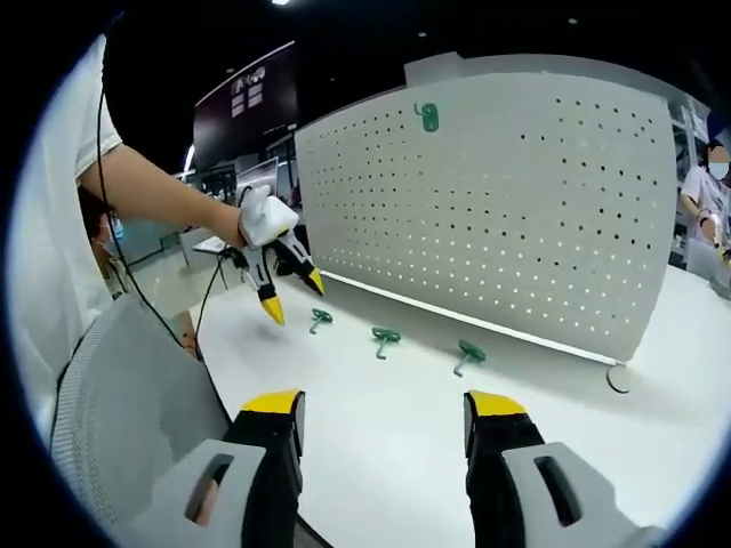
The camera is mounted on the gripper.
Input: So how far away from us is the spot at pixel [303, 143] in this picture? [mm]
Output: around 480 mm
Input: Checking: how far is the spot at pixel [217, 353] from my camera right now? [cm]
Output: around 33.3 cm
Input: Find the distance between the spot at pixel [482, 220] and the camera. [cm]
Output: around 29.8 cm
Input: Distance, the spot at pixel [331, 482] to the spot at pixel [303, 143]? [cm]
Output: around 61.3 cm
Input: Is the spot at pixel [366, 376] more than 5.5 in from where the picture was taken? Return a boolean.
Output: true
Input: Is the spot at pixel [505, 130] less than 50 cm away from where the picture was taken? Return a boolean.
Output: true
